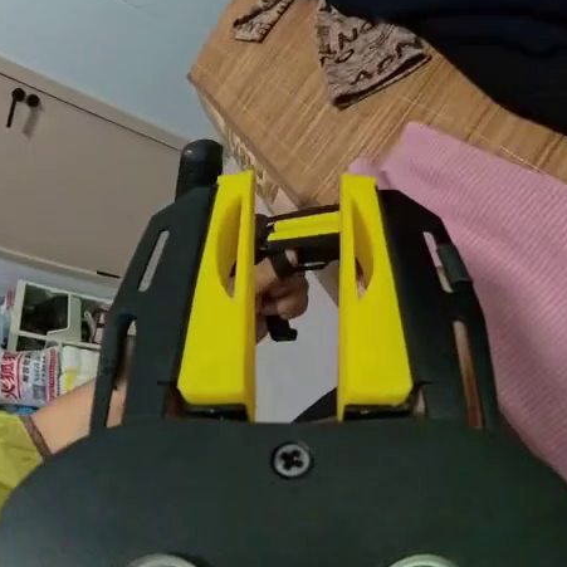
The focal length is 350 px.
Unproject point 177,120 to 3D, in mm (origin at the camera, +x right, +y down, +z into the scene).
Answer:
(-470, -681, 1353)

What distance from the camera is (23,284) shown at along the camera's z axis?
1.555m

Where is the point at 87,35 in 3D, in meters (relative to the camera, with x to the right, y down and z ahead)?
(-0.751, -0.850, 0.946)

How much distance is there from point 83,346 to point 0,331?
425 millimetres

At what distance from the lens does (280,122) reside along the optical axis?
441mm

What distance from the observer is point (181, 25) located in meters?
1.048

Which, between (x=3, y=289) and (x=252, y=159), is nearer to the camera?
(x=252, y=159)

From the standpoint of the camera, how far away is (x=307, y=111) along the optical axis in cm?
40.4

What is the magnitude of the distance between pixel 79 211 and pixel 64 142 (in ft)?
1.220

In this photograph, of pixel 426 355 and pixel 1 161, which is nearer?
pixel 426 355

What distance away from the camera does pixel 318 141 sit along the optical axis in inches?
14.98

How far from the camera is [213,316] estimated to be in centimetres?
7.8

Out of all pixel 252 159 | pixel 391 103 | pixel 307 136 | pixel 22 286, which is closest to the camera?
pixel 391 103

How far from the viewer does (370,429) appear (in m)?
0.056

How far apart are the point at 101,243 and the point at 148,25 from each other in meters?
1.104

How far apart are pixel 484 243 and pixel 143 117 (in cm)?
145.3

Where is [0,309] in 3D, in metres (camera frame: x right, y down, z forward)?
(-1.414, 0.222, 1.466)

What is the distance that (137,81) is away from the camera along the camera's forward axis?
115.3 cm

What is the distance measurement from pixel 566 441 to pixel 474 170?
19.4cm

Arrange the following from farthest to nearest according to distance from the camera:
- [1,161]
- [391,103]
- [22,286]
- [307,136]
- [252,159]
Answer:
1. [22,286]
2. [1,161]
3. [252,159]
4. [307,136]
5. [391,103]

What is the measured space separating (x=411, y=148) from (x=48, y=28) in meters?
1.376

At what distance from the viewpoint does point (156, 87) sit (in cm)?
120.3

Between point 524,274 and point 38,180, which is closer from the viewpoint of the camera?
point 524,274
